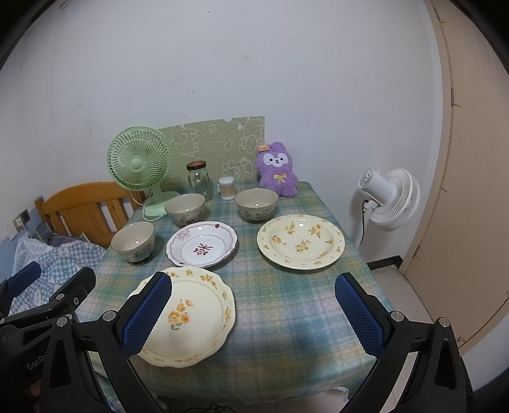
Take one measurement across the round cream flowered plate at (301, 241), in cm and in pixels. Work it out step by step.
Physical size ≈ 20.5 cm
Opposite edges: (256, 240), (345, 244)
Size in pixels = √((345 − 256)² + (244 − 240)²) = 89 px
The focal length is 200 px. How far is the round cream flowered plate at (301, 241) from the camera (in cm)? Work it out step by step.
Depth = focal length × physical size ÷ size in pixels = 200 × 20.5 ÷ 89 = 46.1 cm
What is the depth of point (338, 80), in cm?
59.5
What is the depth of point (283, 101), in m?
0.649
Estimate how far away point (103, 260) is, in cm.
43.8
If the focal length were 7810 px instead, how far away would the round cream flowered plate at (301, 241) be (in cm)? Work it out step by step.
Depth = focal length × physical size ÷ size in pixels = 7810 × 20.5 ÷ 89 = 1798.9 cm
